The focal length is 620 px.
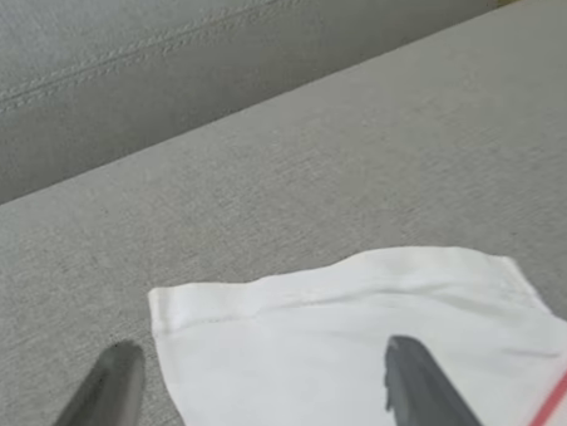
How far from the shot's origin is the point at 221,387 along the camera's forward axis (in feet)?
0.638

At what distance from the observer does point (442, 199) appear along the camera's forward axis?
25.5 centimetres

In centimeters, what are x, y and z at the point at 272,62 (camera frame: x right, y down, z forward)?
(-0.7, -10.2, 43.9)

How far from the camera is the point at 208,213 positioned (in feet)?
0.835

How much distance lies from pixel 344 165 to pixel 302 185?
22 millimetres

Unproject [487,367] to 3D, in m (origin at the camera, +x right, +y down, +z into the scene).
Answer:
(0.066, 0.050, 0.197)

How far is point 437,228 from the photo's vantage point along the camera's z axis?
0.800ft

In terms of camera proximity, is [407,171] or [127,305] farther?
[407,171]

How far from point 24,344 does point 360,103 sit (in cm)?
19.3

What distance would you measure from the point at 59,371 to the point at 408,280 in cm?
12.6

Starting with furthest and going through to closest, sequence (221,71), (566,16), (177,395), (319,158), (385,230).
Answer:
1. (221,71)
2. (566,16)
3. (319,158)
4. (385,230)
5. (177,395)

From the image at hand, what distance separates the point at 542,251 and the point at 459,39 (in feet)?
0.551

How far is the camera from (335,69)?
1.532 ft

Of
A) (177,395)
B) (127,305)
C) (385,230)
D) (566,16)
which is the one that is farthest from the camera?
(566,16)

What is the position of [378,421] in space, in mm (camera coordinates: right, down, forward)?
(30, 65, 185)

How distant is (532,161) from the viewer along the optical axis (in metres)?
0.271

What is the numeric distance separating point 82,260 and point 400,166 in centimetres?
13.9

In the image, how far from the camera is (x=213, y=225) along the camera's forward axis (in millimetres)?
249

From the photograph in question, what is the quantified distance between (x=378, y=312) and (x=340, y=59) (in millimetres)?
294

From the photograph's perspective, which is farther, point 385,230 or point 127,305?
point 385,230

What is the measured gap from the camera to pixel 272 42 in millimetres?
435

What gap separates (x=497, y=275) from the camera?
224 millimetres

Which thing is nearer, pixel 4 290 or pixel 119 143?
pixel 4 290
